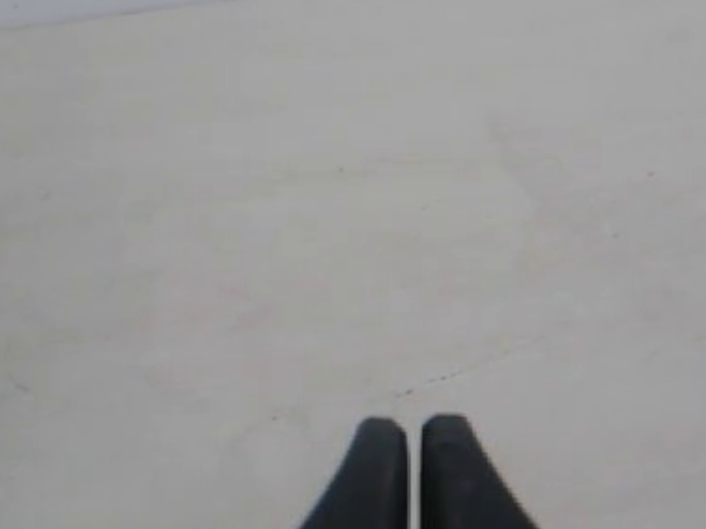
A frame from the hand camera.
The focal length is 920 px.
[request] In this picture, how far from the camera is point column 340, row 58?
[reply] I'd say 58.9 cm.
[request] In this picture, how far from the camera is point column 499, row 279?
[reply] I'd say 40.7 cm.
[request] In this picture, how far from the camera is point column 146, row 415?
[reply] I'd say 37.0 cm.
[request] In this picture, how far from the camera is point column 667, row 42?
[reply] I'd say 55.9 cm.
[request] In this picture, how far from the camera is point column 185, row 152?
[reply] I'd say 51.8 cm.
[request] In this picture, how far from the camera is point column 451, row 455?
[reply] I'd say 10.5 cm.
